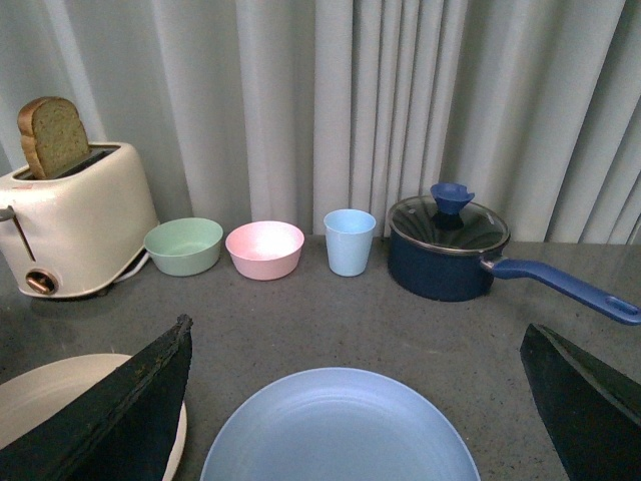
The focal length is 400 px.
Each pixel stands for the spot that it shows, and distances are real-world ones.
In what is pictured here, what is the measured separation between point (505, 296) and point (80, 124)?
0.656m

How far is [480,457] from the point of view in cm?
35.7

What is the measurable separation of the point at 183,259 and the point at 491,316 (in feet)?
1.409

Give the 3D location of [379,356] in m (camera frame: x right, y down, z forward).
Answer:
(0.067, 0.128, 0.461)

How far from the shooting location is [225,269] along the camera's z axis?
61.1cm

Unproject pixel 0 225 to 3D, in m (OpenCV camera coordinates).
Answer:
(-0.379, -0.023, 0.467)

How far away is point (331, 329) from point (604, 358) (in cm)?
32.2

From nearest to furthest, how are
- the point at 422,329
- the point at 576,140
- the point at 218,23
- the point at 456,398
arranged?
1. the point at 456,398
2. the point at 422,329
3. the point at 218,23
4. the point at 576,140

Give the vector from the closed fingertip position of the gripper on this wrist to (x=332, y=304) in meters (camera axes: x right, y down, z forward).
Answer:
(0.007, 0.057, 0.442)

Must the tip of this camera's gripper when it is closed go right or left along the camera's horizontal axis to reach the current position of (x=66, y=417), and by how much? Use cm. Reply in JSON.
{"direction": "left", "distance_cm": 5.0}

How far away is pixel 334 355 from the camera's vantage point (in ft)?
1.515

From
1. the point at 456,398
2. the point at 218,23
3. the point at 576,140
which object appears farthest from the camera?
the point at 576,140

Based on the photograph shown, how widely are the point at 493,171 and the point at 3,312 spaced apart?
2.407 feet

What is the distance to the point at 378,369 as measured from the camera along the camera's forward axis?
0.445 meters

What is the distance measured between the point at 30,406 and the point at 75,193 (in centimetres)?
24.3

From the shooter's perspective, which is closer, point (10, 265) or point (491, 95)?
point (10, 265)

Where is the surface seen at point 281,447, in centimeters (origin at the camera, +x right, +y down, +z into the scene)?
(-3.5, 18.2, 35.8)

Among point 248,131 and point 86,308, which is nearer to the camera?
point 86,308

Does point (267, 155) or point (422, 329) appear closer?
point (422, 329)

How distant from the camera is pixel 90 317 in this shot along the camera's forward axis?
1.690ft

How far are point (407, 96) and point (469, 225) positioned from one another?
0.205 m

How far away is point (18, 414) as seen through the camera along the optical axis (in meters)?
0.375

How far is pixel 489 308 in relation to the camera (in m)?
0.536

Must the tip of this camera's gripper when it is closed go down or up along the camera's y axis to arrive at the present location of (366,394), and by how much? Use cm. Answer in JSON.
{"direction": "down", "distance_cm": 12.7}

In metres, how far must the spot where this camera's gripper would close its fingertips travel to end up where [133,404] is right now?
0.051

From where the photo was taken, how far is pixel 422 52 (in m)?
0.539

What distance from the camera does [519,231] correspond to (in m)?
0.699
